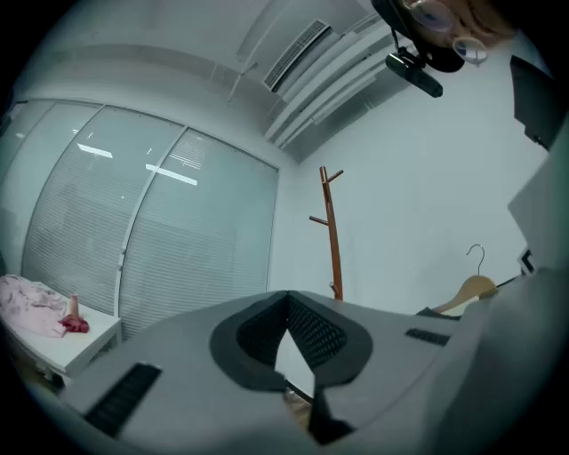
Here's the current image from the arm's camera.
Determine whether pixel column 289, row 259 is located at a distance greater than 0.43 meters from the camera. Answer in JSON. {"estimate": true}
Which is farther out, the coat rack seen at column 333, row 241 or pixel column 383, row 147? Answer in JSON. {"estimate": "pixel column 383, row 147"}
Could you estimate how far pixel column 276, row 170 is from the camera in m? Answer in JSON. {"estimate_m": 1.155}
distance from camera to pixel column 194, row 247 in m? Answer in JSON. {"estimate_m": 0.654}
